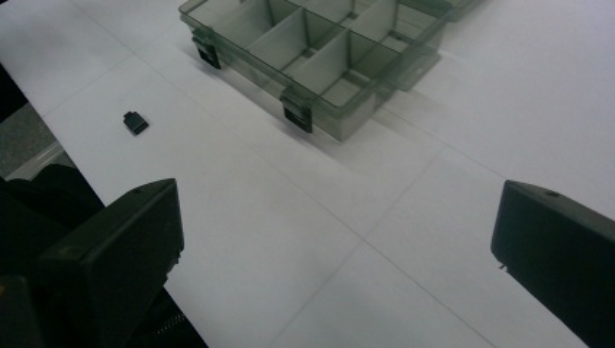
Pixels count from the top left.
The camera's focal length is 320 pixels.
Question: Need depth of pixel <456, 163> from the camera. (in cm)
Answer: about 21.7 cm

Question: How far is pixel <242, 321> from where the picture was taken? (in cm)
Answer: about 18.9 cm

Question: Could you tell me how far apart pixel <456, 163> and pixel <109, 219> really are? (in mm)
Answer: about 210 mm

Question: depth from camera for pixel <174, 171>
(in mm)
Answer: about 248 mm

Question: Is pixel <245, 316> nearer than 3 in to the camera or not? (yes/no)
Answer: no

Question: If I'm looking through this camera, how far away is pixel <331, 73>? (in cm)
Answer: about 25.3 cm

